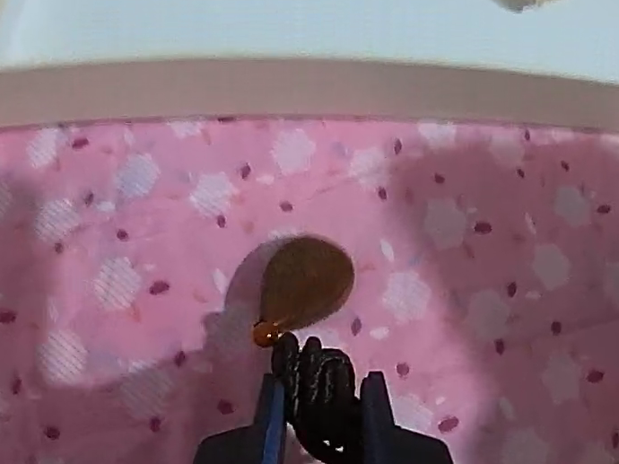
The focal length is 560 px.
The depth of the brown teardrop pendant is 15.5 cm.
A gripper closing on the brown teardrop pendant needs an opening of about 2.5 cm.
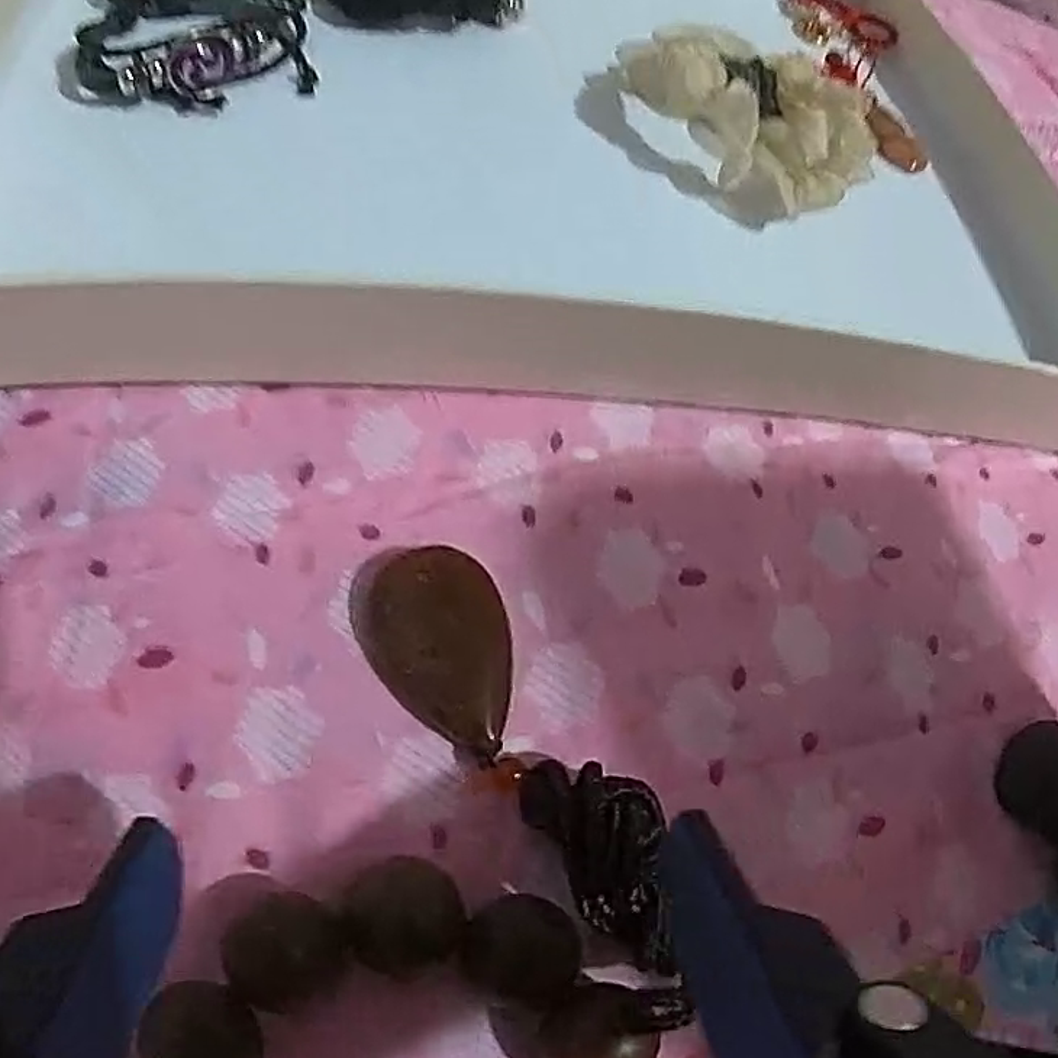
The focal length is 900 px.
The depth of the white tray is 16.9 cm.
